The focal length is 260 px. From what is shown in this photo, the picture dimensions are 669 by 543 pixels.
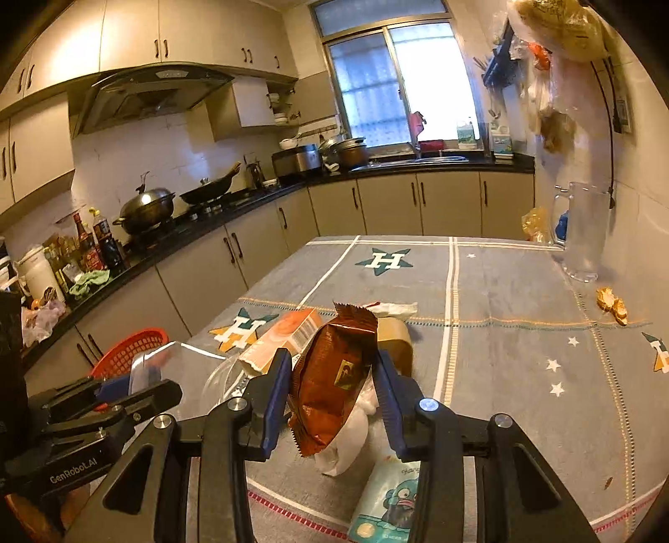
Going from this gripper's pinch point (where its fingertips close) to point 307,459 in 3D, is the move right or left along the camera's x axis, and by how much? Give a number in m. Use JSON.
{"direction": "left", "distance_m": 0.020}

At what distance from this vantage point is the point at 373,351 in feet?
0.365

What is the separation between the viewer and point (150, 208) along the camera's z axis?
2.953ft

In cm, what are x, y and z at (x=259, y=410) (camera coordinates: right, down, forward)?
(-2.3, 4.1, 7.6)

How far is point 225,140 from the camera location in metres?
1.571

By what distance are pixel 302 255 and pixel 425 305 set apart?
311 mm

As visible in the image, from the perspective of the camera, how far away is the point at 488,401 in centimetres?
17.7

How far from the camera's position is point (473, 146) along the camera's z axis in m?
1.444

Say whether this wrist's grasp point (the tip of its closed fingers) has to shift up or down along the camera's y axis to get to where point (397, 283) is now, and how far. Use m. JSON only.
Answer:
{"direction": "up", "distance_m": 0.044}

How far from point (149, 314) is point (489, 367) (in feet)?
3.279

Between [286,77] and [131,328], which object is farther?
[286,77]

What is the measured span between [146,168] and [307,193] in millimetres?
1067

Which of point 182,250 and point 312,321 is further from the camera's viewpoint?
point 182,250

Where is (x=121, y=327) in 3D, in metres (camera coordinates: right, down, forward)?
(-0.725, 0.137, 0.667)

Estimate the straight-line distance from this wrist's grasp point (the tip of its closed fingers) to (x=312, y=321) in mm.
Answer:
167

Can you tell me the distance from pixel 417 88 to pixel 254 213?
1.578 m

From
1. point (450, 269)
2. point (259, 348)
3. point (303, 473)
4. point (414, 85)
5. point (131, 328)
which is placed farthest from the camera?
point (414, 85)

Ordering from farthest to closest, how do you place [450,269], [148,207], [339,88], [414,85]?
[339,88] → [414,85] → [148,207] → [450,269]

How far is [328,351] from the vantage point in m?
0.107

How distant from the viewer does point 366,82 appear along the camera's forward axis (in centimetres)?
160.8

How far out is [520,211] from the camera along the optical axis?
1087 millimetres

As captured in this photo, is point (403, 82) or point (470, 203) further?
point (403, 82)

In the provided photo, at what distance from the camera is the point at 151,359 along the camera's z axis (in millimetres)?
137

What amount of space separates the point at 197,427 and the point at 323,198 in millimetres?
1683

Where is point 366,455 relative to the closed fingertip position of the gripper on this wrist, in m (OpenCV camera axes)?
(0.028, 0.094, 0.038)

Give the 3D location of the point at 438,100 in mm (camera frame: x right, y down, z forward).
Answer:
(823, -1426, 1416)

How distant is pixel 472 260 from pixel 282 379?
406mm
